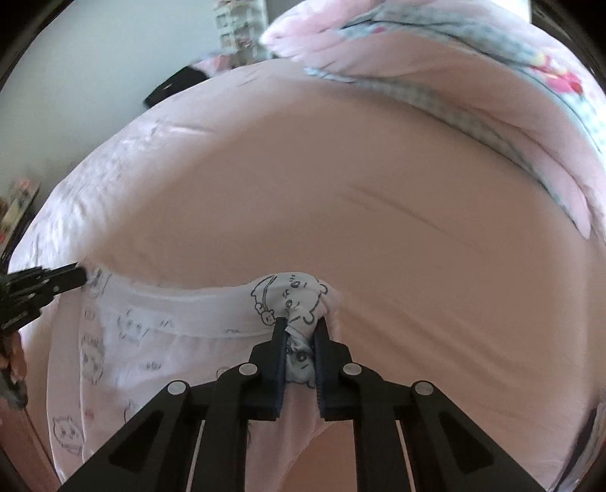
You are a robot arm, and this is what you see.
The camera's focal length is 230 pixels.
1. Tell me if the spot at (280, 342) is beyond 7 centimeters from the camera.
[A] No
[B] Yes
B
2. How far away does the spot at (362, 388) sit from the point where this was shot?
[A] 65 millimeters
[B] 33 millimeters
A
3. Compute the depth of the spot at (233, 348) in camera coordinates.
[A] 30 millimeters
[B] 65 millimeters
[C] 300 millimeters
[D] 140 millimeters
D
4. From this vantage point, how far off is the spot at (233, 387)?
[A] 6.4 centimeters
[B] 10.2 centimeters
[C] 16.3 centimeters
A
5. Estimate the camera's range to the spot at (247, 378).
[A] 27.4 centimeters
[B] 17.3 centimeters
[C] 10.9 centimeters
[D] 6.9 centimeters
D
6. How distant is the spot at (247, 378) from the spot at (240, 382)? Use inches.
0.1 inches
